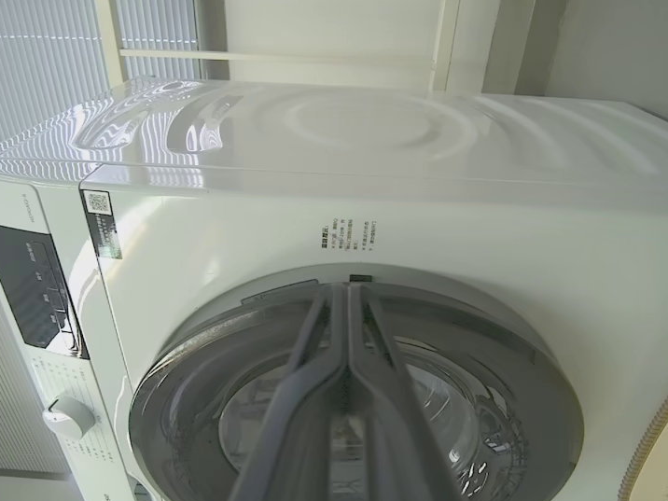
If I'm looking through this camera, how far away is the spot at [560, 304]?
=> 41.2 centimeters.
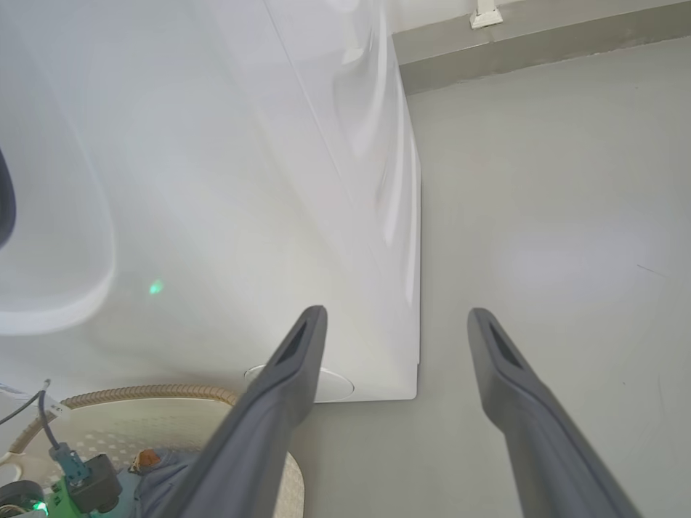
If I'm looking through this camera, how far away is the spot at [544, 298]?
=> 38.8 centimeters.
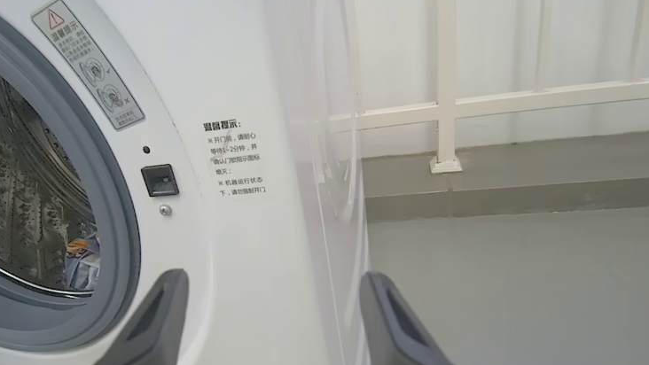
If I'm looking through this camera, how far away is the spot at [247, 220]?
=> 25.8 centimeters.
